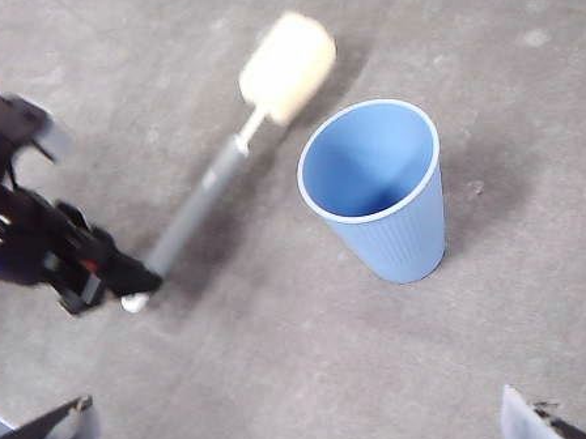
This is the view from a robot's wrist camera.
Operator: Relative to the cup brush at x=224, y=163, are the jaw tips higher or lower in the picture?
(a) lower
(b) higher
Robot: a
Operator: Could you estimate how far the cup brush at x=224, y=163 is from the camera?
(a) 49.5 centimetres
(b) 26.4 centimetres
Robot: a
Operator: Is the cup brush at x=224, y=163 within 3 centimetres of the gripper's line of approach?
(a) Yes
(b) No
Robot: b
